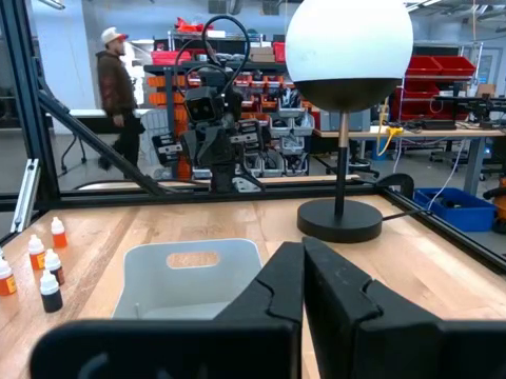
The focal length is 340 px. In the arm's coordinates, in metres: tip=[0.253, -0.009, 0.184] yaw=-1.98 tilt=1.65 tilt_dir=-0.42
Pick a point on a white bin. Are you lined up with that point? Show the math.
White bin: pixel (188, 293)
Spot straight below the gripper: below the picture
Offset right in the picture ~ -0.104 m
Offset up in the picture ~ 0.245 m
Picture right, in the arm's axes = (cos(yaw), sin(yaw)) = (cos(-1.98), sin(-1.98)) = (-0.398, -0.917)
Picture up, in the arm's axes = (-sin(yaw), cos(yaw)) = (0.917, -0.398)
Move = offset right * picture right + offset up * picture up = -0.104 * (-0.398, -0.917) + 0.245 * (0.917, -0.398) = (0.266, -0.002) m
Target = tip + move = (0.253, -0.009) + (0.266, -0.002) = (0.519, -0.011) m
Distance to move = sqrt(0.266**2 + (-0.002)**2) = 0.266 m
Lined up (within 0.02 m)? 0.266 >= 0.02, so no
